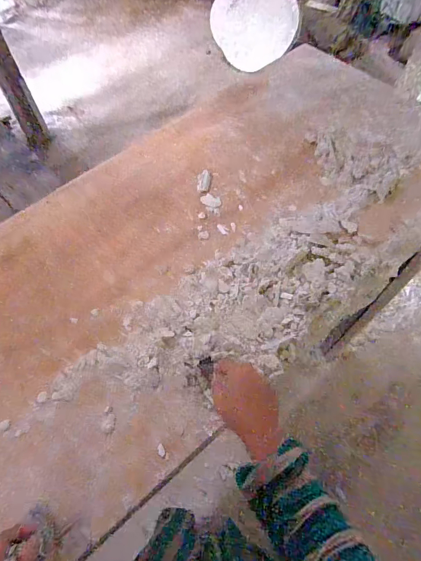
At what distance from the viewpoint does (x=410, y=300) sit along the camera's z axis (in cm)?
149.5

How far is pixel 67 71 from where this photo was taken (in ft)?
7.660

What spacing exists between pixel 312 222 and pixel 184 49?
2.234 metres

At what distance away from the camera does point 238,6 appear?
223.3cm

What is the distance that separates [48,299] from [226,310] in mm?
321

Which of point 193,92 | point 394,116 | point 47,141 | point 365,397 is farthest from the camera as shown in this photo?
point 193,92

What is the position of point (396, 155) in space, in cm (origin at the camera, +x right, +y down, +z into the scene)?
(39.4, -26.5, 80.5)

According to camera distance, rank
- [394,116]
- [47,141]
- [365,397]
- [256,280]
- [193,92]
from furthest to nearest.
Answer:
1. [193,92]
2. [47,141]
3. [365,397]
4. [394,116]
5. [256,280]

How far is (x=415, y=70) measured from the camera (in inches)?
65.68

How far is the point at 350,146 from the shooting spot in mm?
817

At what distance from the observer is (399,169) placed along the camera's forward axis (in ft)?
2.587

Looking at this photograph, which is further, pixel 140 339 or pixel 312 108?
pixel 312 108

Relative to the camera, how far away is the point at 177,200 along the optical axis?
76.7cm

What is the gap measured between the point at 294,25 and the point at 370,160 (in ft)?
5.887

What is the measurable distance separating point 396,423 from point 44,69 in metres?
2.730

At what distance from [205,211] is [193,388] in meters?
0.369

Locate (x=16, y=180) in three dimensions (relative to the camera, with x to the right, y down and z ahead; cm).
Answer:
(-64.5, -33.0, 117.9)

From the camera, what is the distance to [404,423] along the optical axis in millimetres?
1328

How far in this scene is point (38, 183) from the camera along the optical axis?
1.228m

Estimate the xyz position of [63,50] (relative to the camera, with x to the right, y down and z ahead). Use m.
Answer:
(-0.967, -1.499, 2.371)

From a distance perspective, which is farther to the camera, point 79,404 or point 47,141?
point 47,141

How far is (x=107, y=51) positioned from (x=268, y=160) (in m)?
2.211

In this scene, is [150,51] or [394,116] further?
[150,51]
